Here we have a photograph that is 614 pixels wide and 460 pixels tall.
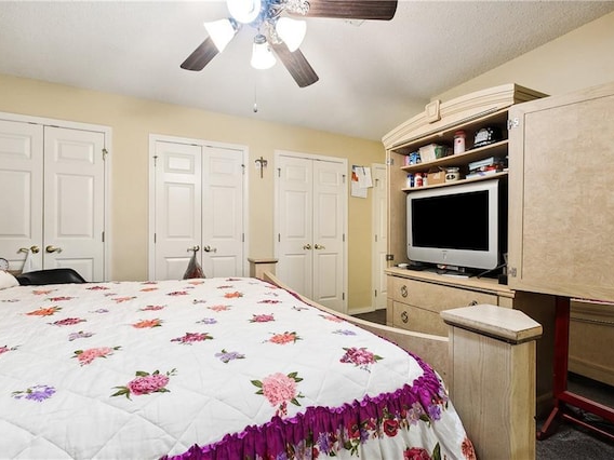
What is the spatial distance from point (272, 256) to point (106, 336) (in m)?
2.80

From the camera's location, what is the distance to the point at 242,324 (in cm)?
114

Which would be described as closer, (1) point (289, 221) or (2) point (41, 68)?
(2) point (41, 68)

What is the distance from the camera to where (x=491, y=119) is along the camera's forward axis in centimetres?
210

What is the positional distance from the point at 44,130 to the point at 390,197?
10.3ft

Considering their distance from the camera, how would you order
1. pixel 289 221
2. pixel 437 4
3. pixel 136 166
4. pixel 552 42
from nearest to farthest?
pixel 437 4
pixel 552 42
pixel 136 166
pixel 289 221

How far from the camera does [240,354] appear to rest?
0.87 metres

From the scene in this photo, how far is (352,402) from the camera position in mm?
756

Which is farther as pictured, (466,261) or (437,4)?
(466,261)

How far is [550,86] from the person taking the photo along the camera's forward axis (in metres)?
2.22

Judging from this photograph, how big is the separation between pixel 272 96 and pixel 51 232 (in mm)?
2392

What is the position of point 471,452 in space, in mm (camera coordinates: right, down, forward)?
(415, 561, 780)

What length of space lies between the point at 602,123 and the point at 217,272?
3.28 meters

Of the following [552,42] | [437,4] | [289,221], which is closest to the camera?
[437,4]

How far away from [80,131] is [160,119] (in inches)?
28.0

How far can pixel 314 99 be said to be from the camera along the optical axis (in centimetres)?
312

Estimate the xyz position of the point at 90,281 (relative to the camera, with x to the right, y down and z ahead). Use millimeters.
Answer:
(-2031, 481, 2917)

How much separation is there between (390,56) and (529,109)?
3.41 ft

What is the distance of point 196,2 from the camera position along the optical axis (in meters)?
1.79

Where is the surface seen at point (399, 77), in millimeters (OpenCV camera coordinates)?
(786, -1302, 2640)

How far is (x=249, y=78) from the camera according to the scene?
2.68 m

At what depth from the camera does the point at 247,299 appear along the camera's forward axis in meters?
1.57

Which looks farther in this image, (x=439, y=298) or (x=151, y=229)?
(x=151, y=229)
